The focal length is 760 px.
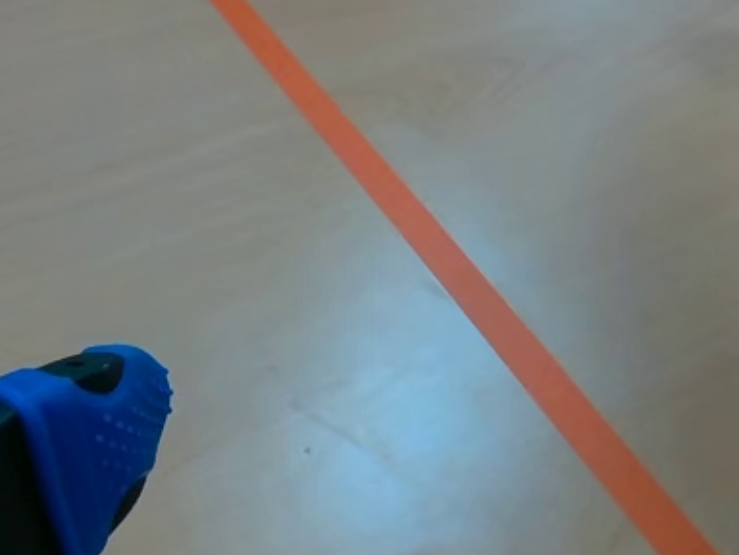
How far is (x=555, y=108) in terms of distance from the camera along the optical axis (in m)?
0.403

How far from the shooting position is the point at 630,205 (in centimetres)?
36.3

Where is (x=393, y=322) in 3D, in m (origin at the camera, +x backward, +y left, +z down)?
(-0.321, -0.010, 0.020)

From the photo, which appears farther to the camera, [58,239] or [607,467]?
[58,239]

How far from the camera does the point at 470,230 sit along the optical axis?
0.352 metres

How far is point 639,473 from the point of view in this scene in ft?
0.919

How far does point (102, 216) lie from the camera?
13.92 inches

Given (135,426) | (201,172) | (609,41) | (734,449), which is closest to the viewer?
(135,426)

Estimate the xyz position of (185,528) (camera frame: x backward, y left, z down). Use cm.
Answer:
(-26.6, 6.5, 9.0)

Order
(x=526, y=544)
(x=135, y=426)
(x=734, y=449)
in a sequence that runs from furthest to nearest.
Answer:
1. (x=734, y=449)
2. (x=526, y=544)
3. (x=135, y=426)

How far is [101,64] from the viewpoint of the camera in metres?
0.418

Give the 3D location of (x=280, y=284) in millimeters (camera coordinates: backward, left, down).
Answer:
(-332, 38, 3)

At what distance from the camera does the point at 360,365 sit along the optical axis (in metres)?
0.308

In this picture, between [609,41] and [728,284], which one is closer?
[728,284]

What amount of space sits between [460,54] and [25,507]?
38.5cm

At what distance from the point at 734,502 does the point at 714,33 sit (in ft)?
0.957

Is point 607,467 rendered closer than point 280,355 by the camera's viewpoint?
Yes

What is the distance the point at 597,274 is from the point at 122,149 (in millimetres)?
234

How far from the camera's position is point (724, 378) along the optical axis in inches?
12.03

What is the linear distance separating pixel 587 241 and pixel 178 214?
18.9cm

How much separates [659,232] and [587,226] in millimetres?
34

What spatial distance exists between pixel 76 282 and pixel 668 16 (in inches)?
14.27

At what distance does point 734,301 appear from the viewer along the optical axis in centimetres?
32.9
